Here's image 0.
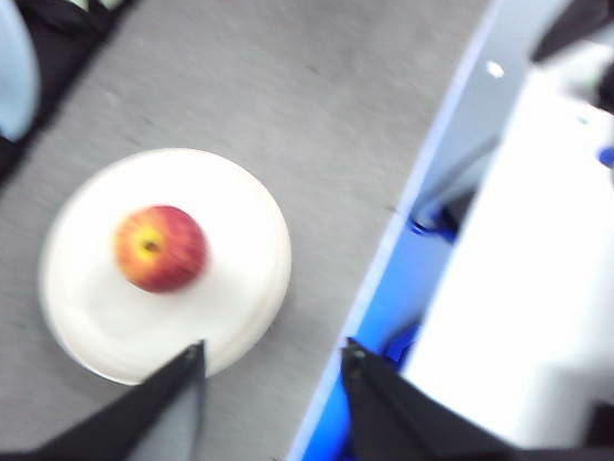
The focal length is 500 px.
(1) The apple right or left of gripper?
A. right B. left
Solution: B. left
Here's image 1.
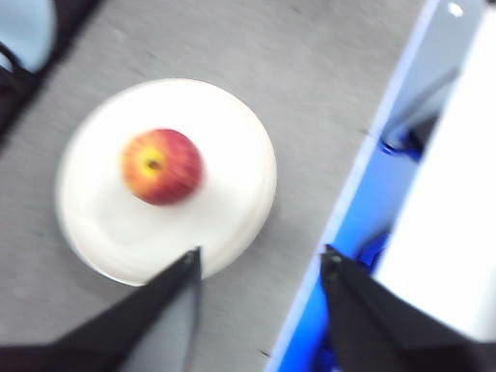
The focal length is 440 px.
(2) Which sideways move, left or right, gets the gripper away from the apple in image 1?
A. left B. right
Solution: B. right
